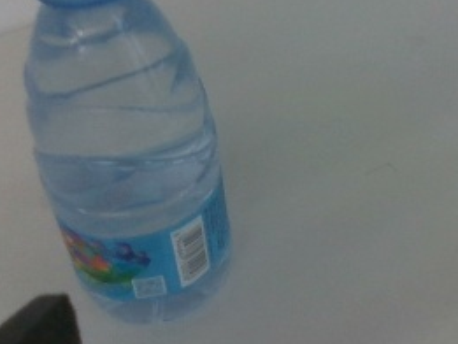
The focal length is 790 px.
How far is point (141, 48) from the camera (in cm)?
25.0
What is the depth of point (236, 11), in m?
0.532
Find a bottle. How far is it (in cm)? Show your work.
Position in the image: (160, 211)
Edges: (32, 133), (206, 99)
Apparent span = √((206 - 32)² + (133 - 99)²) = 177 px
True span ≈ 5.9 cm
Distance from the camera = focal length · true span / apparent span = 790 · 5.9 / 177 = 26.3 cm
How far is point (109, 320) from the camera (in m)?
0.342
